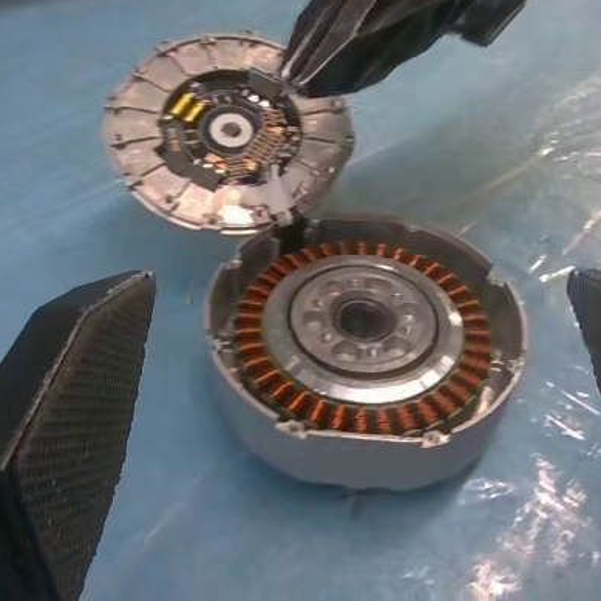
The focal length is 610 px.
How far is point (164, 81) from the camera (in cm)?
23.2
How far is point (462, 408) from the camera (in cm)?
16.3
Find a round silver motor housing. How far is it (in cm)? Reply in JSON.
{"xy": [314, 454], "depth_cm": 15.4}
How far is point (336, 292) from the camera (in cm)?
19.3
